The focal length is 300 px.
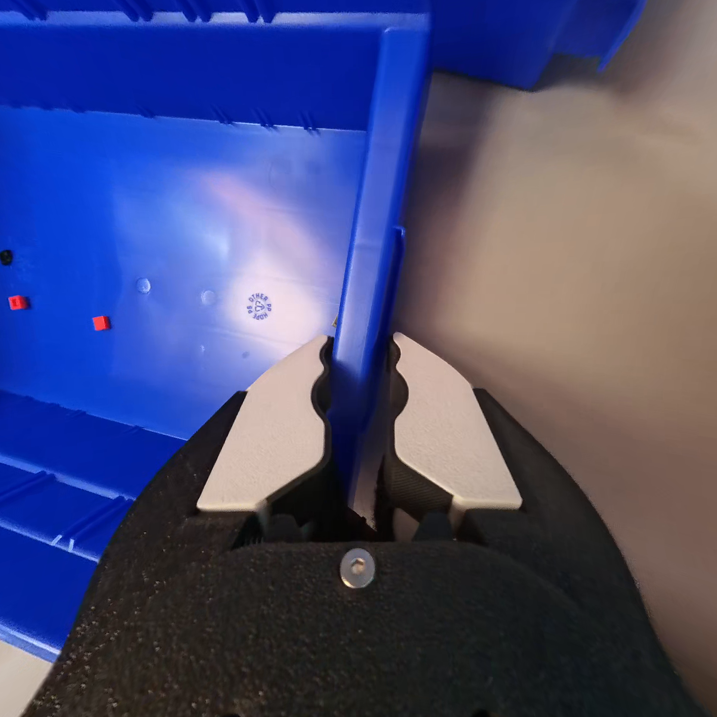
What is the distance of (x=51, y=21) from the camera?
0.380ft

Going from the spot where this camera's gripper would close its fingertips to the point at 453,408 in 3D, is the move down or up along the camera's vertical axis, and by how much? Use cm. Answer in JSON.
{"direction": "down", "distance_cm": 2.3}

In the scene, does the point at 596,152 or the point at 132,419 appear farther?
the point at 132,419

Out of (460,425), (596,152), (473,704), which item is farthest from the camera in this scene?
(596,152)

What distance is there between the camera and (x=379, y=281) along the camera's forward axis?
0.355ft

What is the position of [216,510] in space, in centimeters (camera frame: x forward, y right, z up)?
(6.3, -3.0, -3.2)

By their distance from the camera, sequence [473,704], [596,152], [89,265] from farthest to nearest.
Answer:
1. [89,265]
2. [596,152]
3. [473,704]

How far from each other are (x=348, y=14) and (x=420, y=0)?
0.073 feet

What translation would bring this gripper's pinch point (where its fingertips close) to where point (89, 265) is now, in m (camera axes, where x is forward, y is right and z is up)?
(0.044, -0.168, 0.049)

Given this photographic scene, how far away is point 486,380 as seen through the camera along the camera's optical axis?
0.15m

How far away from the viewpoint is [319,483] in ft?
0.23

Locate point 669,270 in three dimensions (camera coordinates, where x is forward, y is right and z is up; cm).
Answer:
(12.9, 13.3, 3.7)

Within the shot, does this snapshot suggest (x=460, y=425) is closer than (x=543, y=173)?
Yes

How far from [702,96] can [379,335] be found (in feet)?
0.53

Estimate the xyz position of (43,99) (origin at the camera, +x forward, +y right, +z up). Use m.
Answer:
(0.170, -0.178, 0.146)

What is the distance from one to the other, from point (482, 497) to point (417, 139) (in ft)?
0.41

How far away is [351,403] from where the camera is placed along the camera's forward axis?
0.12 metres

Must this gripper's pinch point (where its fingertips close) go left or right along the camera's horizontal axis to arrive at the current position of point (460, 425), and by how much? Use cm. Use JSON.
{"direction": "right", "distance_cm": 2.8}

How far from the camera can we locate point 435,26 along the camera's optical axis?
10.5cm

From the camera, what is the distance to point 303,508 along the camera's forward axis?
0.07 metres

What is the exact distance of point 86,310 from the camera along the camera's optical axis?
0.638 feet

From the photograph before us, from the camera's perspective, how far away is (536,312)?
0.14m

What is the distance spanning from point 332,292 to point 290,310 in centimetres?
2.6

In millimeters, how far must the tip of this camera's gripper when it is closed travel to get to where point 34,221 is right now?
228

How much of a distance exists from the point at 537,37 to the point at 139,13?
138 mm

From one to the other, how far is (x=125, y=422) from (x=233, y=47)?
211mm

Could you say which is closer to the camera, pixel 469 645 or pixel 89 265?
pixel 469 645
